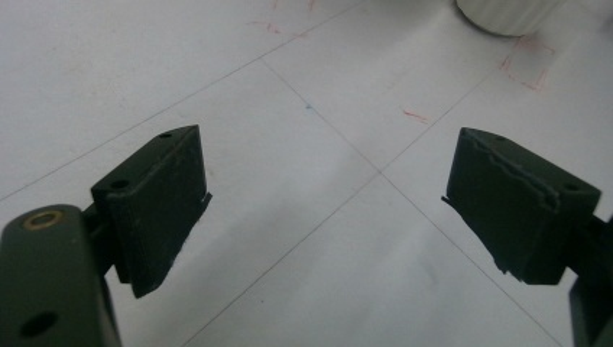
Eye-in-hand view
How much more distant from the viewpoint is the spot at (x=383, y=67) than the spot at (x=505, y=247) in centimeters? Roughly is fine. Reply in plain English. Roughly 12 cm.
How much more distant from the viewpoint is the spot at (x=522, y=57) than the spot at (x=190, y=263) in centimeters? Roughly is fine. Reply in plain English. Roughly 7 cm.
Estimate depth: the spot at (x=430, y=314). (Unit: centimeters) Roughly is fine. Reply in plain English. About 12 cm.
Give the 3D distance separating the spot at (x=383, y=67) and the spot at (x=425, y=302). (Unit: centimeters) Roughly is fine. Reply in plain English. About 13 cm, straight-line.
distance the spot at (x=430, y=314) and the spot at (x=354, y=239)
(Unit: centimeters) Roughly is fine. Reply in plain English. Straight line: 4 cm.
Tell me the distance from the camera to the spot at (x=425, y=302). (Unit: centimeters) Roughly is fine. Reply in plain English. 13 cm from the camera.
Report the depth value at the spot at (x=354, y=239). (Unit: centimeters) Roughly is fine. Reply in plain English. The depth is 14 cm.
